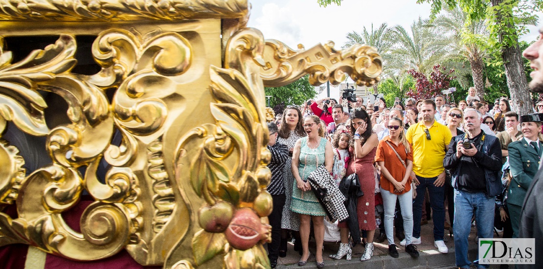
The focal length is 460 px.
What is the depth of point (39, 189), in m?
1.80
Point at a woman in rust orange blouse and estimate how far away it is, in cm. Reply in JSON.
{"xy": [396, 182], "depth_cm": 482.0}
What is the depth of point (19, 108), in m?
1.80
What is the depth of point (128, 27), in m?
1.83
